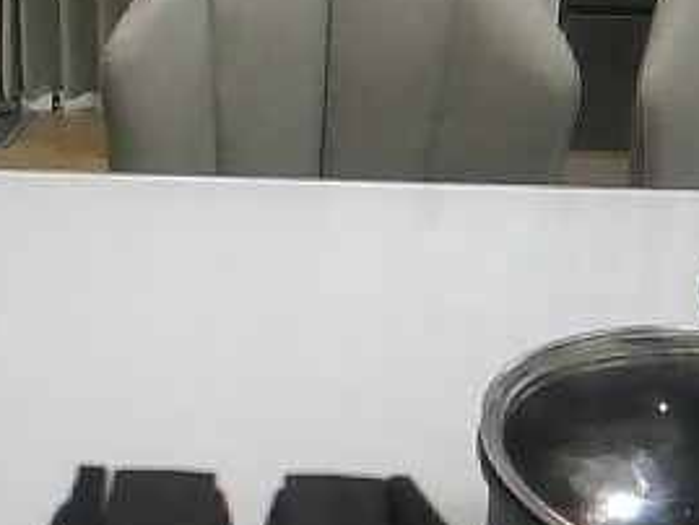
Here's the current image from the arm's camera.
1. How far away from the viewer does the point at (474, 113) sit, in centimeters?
Approx. 134 centimeters.
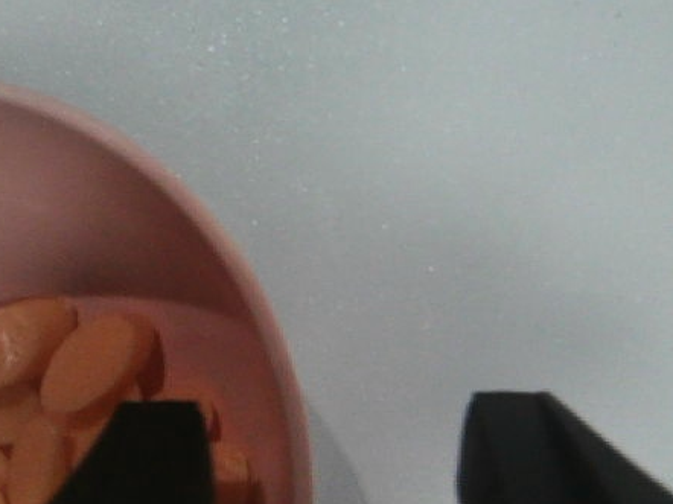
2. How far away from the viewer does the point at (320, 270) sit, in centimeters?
Approx. 17 centimeters.
